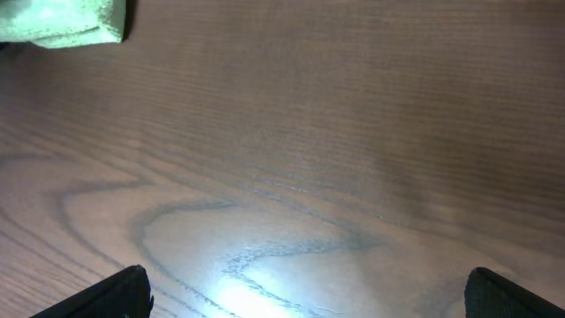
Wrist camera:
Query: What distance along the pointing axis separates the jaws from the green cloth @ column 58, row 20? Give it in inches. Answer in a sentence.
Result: For the fingertips to be even with the green cloth @ column 58, row 20, the arm must advance 10 in.
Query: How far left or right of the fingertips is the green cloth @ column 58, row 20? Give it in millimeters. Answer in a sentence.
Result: To line the gripper up with the green cloth @ column 58, row 20, it needs to move 218 mm to the left.
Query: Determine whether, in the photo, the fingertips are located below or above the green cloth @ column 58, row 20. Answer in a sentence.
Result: The fingertips appear below the green cloth @ column 58, row 20 in the photo.
